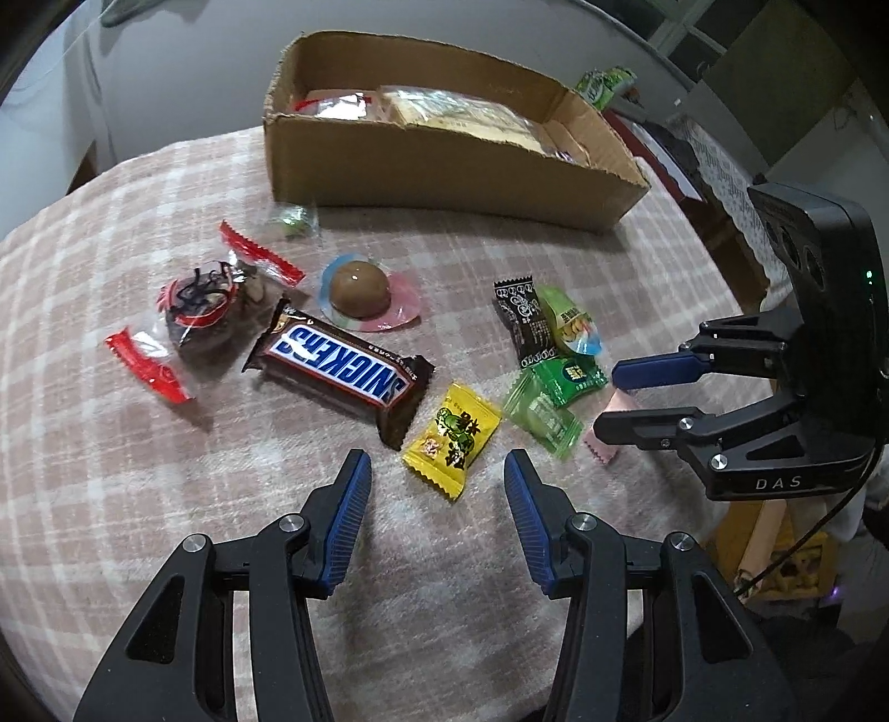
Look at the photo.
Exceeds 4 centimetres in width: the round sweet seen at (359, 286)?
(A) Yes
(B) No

(B)

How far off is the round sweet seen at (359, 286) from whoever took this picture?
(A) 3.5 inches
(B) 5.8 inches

(B)

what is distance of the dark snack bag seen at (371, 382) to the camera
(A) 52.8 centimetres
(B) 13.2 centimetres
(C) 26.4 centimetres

(B)

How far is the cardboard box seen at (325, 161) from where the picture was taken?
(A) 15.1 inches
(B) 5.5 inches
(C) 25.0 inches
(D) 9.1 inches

(B)

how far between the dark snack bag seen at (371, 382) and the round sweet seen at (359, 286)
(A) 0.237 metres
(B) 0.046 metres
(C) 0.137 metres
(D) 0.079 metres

(B)

